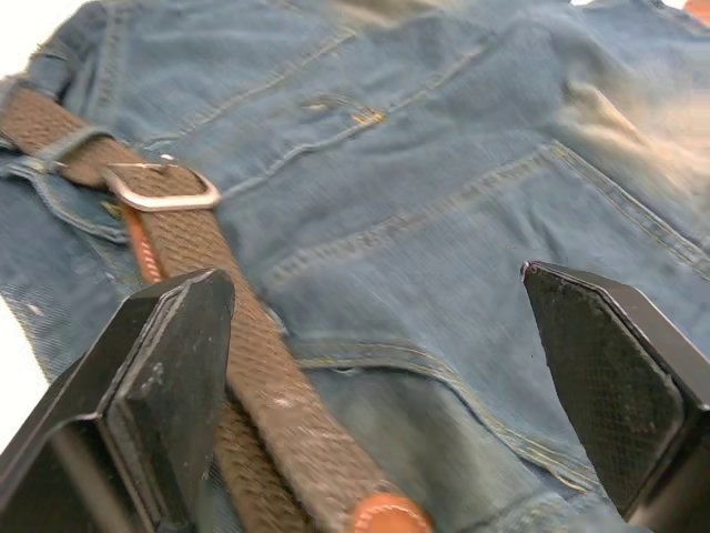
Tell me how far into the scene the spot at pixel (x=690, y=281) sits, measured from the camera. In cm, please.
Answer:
19.6
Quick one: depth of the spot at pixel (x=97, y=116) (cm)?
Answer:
25.9
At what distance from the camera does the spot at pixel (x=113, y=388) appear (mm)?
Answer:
56
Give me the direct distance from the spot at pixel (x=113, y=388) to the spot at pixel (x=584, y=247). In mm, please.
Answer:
210
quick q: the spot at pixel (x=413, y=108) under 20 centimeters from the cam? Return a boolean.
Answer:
False
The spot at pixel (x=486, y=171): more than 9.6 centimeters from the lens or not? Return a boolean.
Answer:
True
